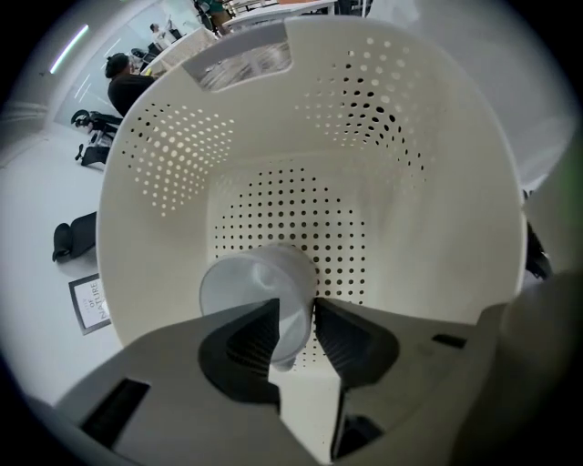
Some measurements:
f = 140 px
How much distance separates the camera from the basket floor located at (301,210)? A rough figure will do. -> Its depth is about 18 cm.
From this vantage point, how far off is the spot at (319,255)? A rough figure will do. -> 18 cm.
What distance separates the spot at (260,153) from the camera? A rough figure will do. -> Roughly 18 cm.
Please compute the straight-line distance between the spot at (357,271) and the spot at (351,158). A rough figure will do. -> 16 cm
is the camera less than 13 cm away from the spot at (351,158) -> no
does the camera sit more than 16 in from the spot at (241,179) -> no
